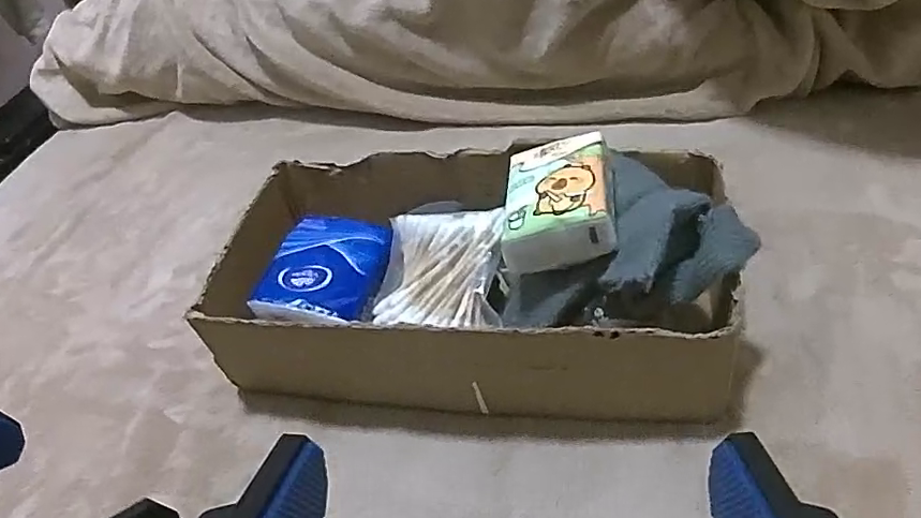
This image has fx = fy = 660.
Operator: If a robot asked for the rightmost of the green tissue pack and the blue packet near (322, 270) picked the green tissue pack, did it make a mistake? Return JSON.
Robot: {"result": "no"}
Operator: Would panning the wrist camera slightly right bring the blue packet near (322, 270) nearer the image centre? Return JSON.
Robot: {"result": "no"}
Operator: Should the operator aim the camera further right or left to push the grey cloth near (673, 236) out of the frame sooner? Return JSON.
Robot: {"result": "left"}
